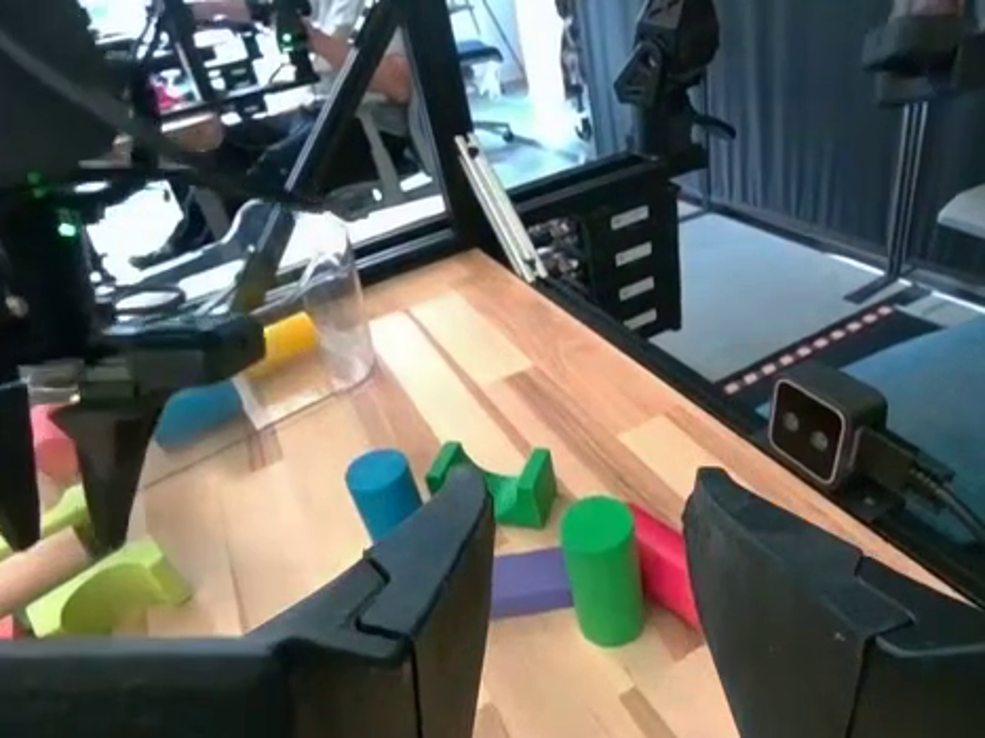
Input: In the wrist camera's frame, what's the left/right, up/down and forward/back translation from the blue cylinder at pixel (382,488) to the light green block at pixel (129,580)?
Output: left 13.4 cm, down 5.2 cm, forward 3.6 cm
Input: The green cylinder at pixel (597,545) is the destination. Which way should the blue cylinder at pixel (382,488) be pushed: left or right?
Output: right
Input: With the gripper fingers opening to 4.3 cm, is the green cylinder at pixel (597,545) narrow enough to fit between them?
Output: yes
